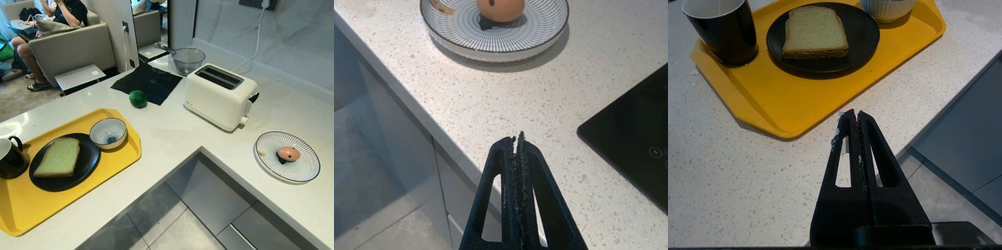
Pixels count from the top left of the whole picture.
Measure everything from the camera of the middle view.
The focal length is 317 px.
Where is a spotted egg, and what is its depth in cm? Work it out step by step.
Pixel: (500, 3)
Endpoints: (477, 5), (524, 5)
Apparent size = 524 - 477 = 47 px
True size ≈ 5.6 cm
Distance from the camera = focal length * true size / apparent size = 317 * 5.6 / 47 = 37.8 cm
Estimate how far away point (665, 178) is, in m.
0.30
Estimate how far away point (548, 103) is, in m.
0.35
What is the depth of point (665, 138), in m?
0.32
